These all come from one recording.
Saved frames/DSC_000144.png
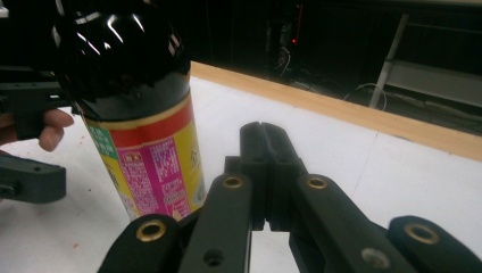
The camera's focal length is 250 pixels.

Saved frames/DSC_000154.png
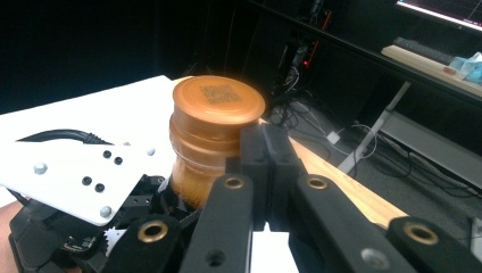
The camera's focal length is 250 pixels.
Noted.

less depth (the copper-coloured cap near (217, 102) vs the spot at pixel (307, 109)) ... the copper-coloured cap near (217, 102)
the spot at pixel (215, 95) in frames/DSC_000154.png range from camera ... 4.2 inches
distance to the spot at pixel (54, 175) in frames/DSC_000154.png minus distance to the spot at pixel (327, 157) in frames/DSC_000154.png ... -59.4 inches
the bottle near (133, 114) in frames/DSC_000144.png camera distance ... 4.6 inches
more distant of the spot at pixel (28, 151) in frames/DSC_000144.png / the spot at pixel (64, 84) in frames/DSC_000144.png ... the spot at pixel (28, 151) in frames/DSC_000144.png
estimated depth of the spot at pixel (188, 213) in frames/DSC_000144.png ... 6.8 inches
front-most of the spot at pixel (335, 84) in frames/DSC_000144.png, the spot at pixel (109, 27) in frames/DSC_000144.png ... the spot at pixel (109, 27) in frames/DSC_000144.png
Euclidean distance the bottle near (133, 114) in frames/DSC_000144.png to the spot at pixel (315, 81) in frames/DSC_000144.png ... 76.6 inches
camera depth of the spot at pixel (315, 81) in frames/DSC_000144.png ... 75.2 inches
